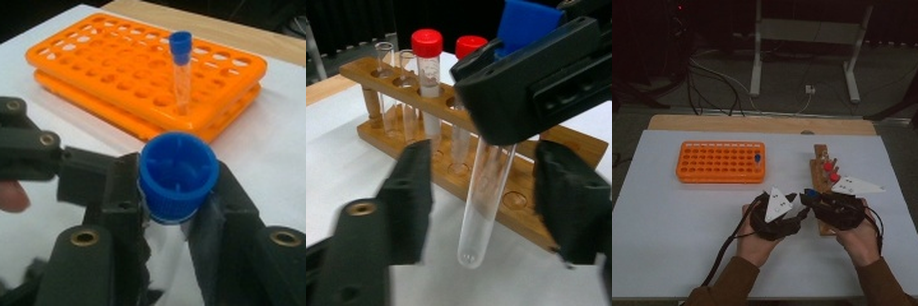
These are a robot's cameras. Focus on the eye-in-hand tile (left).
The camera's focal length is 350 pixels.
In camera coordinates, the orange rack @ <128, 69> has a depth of 14 inches.
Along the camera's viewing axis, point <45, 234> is 11 inches out.
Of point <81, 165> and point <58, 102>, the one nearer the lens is point <81, 165>.
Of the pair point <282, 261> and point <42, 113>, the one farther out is point <42, 113>.
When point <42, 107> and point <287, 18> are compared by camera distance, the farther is point <287, 18>.
